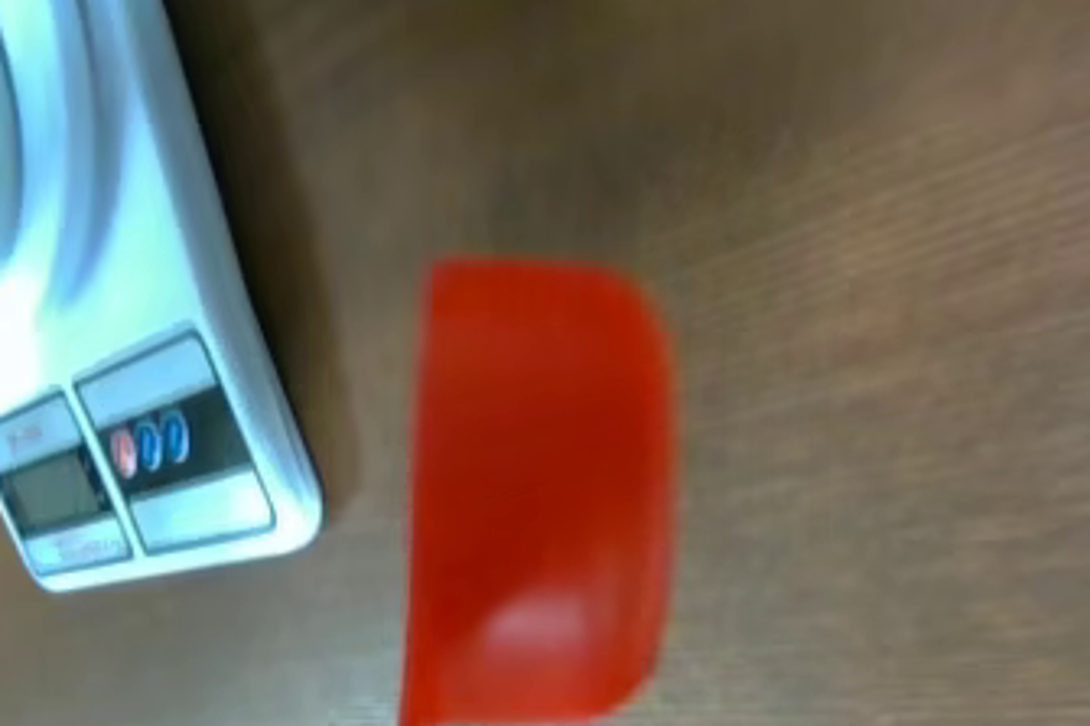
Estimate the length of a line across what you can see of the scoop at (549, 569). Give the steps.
Real size: about 2.5 cm
Edge pixels: (412, 560), (668, 577)
Apparent size = sqrt((668 - 412)^2 + (577 - 560)^2) = 257 px
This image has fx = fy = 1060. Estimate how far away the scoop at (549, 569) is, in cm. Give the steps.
Depth = focal length * real size / apparent size = 1060 * 2.5 / 257 = 10.3 cm
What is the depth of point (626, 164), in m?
0.203
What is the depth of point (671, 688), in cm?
22.6
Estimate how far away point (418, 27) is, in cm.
22.6
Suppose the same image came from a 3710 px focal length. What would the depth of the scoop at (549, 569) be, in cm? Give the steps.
Depth = focal length * real size / apparent size = 3710 * 2.5 / 257 = 36.1 cm
